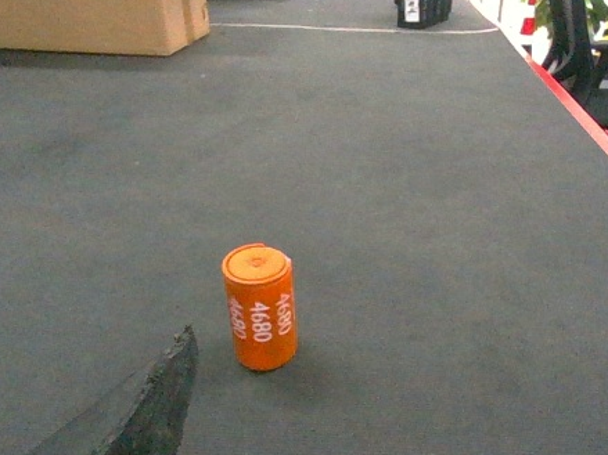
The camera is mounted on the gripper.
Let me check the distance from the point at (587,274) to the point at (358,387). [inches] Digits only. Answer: 10.2
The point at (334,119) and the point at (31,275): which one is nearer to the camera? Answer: point at (31,275)
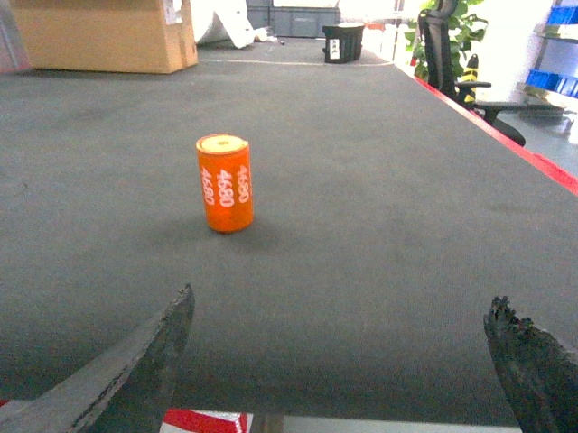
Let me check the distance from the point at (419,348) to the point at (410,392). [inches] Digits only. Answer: 1.2
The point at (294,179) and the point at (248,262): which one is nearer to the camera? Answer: point at (248,262)
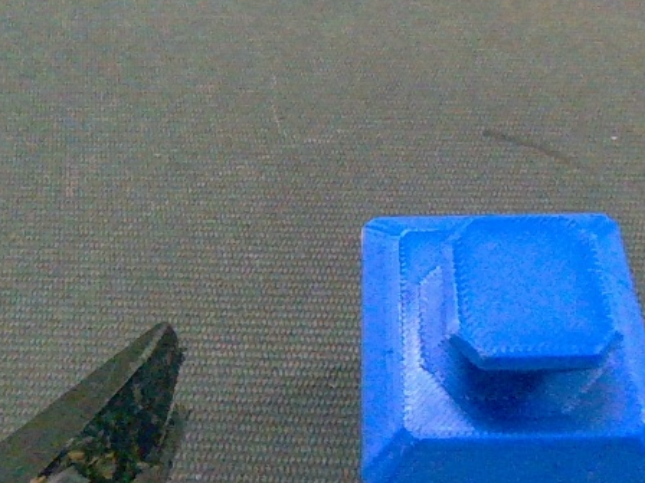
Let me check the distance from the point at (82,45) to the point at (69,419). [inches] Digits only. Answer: 8.5
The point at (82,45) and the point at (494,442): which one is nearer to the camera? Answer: point at (494,442)
